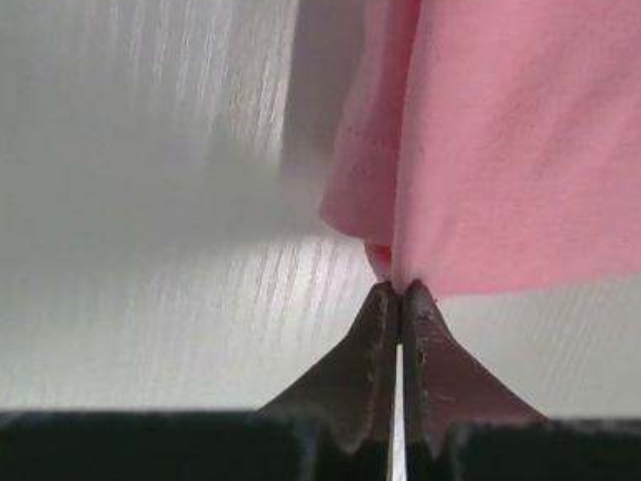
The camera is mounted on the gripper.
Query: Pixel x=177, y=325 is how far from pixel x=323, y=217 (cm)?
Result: 4.4
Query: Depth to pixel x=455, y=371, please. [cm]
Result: 9.1
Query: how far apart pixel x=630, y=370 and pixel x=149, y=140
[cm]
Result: 19.5
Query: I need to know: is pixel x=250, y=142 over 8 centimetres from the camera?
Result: Yep
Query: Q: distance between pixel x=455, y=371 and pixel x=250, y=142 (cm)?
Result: 7.7
